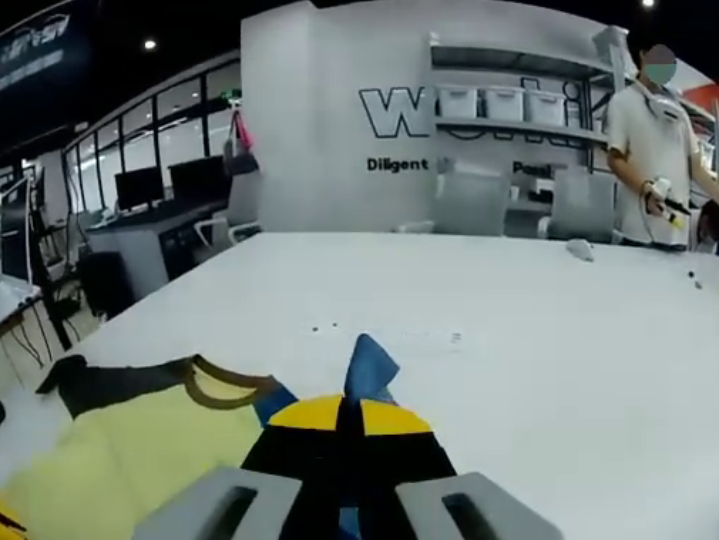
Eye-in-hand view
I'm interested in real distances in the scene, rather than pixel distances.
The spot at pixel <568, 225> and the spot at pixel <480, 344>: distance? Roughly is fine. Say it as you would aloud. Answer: One hundred seventy-six centimetres
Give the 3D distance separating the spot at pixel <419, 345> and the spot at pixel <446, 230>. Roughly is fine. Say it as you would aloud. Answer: One hundred fifty-five centimetres
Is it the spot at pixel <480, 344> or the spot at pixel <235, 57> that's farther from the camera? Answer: The spot at pixel <235, 57>
